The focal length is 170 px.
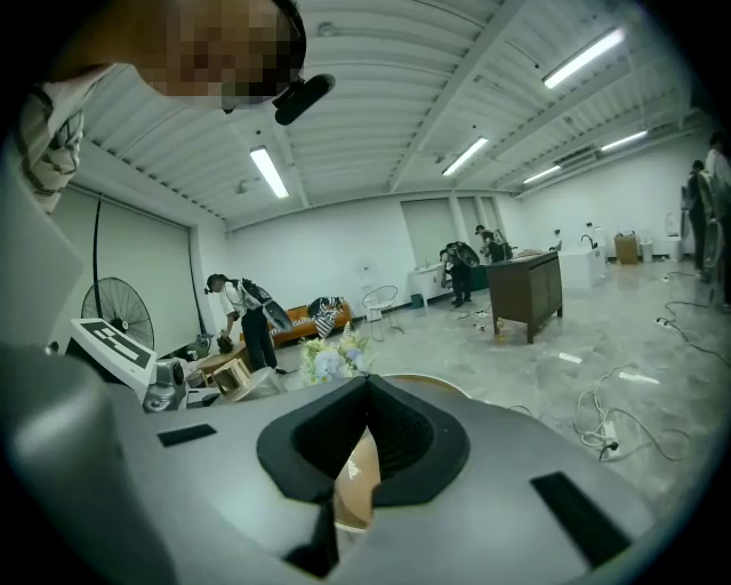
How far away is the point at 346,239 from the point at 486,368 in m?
3.242

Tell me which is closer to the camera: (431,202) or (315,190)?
(315,190)

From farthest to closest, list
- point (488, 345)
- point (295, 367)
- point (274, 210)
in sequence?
point (274, 210) > point (295, 367) > point (488, 345)

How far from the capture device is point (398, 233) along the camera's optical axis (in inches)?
146.18

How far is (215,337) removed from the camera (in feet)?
7.275

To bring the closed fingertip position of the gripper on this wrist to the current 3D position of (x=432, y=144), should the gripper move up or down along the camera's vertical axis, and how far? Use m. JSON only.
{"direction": "up", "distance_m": 2.489}

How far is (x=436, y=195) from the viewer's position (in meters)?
3.888

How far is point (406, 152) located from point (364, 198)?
138.4cm

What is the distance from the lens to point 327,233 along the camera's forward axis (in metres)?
3.464

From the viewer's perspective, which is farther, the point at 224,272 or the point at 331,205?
the point at 331,205

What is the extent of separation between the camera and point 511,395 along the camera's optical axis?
776mm

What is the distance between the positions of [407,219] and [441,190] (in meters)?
1.205

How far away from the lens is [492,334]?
5.153 feet

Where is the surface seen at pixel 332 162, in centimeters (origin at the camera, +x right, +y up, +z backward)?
(-51.7, 204.6, -232.9)

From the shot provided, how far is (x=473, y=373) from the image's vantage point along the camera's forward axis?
3.707ft

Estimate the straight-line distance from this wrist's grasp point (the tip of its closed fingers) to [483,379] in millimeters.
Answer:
1371

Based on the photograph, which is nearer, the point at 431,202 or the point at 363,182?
the point at 363,182

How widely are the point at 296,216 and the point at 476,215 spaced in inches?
187.86

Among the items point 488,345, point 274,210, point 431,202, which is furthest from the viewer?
point 431,202

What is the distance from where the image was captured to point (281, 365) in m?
2.133

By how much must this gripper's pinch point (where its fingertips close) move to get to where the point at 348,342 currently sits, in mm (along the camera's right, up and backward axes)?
(-41, -89, -373)

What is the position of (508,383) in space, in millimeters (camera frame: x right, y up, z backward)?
(960, -611, -881)

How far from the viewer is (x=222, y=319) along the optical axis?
2.481 metres

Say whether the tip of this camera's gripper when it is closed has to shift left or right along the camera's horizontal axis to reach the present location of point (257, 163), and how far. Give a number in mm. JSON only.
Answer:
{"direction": "left", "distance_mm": 1200}

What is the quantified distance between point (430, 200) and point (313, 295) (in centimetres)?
366.6

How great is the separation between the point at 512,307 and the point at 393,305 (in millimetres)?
2572

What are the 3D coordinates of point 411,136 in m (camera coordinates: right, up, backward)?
(0.691, 2.340, -2.025)
